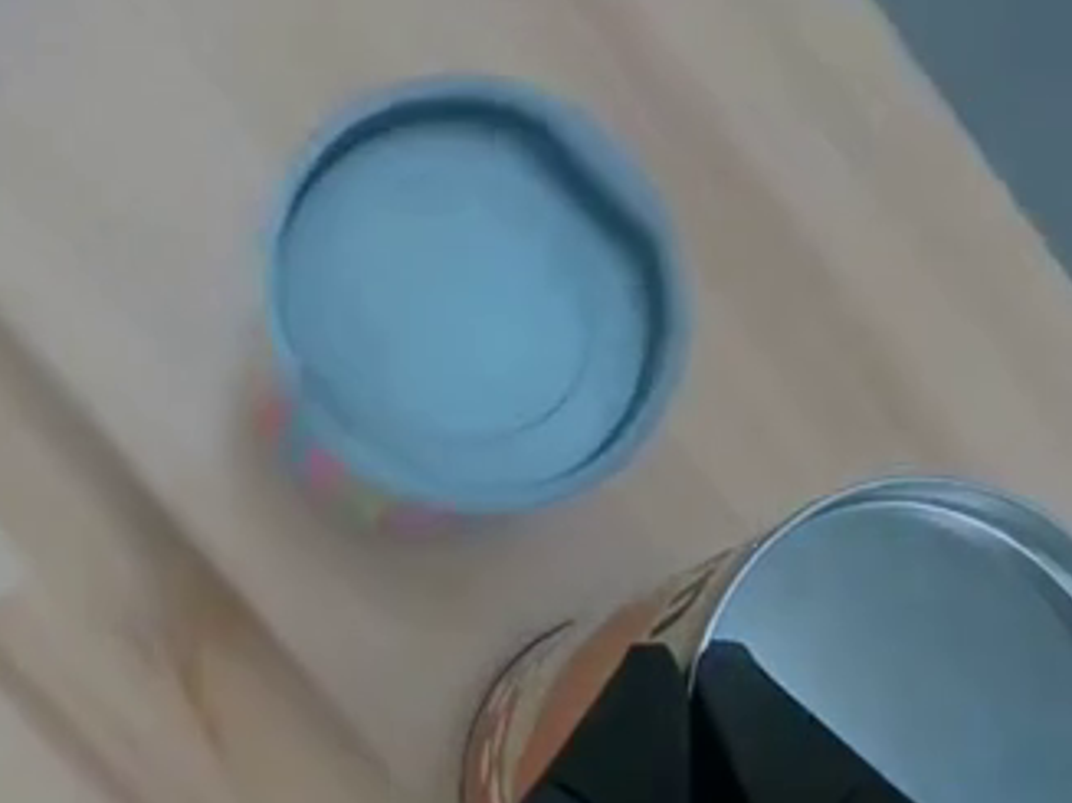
Reading the image line by line, starting at the top like a page of text, which of the silver-topped corn can near (962, 673) or the pale-blue-topped can near (467, 293) comes later?
the silver-topped corn can

In this photo, which way should my eyes move to go from the pale-blue-topped can near (467, 293) to the silver-topped corn can near (962, 673), left or right?
right

If the silver-topped corn can near (962, 673) started tipping sideways toward the pale-blue-topped can near (467, 293), which side of the silver-topped corn can near (962, 673), right or left as the camera sees it, would need a brace?
left

